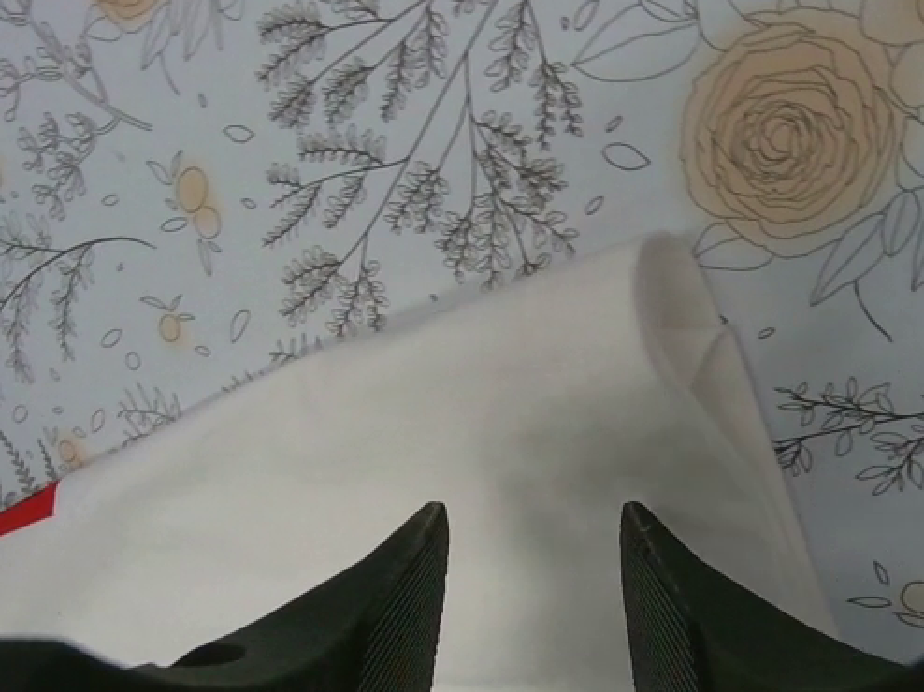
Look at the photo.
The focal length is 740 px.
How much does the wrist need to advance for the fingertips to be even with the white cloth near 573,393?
0.8 inches
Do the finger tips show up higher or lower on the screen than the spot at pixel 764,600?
higher
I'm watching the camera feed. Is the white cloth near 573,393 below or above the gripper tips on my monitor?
above
